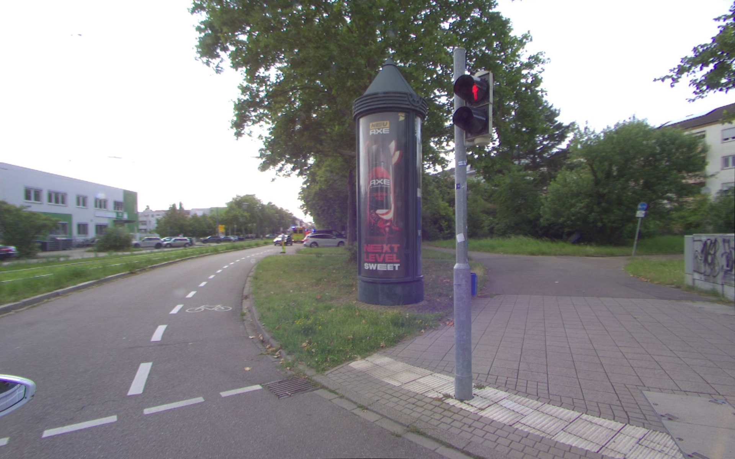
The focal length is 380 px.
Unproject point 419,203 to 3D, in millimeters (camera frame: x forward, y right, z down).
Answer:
(8379, 1155, -709)

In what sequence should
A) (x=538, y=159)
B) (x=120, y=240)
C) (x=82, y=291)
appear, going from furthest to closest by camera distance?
(x=120, y=240) > (x=538, y=159) > (x=82, y=291)

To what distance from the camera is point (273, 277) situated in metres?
11.9

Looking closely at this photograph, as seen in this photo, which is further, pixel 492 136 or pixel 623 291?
pixel 623 291

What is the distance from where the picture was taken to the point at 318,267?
1486cm

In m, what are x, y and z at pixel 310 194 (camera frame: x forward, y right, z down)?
(38.67, -5.92, -4.17)

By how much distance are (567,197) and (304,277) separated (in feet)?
78.9

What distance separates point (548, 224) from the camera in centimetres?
3267

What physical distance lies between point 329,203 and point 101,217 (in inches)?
1562

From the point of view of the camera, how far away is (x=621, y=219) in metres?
24.2

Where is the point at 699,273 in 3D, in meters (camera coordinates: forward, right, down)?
(9.52, 8.39, 0.90)

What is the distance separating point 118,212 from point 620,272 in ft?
229

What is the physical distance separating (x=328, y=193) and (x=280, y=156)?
18743 mm

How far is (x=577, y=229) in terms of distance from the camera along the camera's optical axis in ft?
88.8

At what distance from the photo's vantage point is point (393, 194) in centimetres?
802

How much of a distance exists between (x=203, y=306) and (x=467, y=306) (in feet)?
19.3

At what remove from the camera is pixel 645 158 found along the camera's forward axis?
25374 millimetres

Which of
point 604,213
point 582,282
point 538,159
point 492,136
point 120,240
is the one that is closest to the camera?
point 492,136

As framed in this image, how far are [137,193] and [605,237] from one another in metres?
72.8

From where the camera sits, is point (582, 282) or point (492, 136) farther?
point (582, 282)

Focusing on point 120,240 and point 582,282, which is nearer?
point 582,282

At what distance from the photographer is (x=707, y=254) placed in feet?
30.3

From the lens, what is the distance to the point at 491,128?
328 cm
